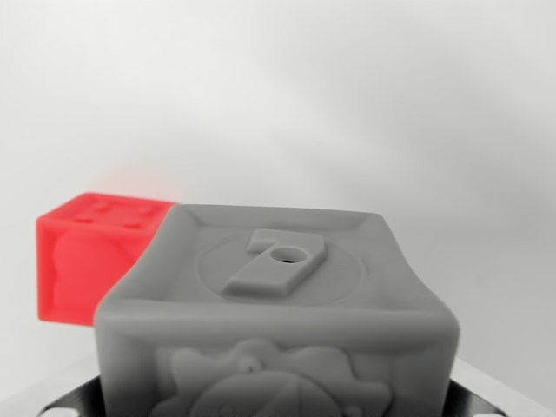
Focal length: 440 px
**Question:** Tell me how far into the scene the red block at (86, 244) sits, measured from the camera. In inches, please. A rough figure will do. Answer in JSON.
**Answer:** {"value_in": 8}

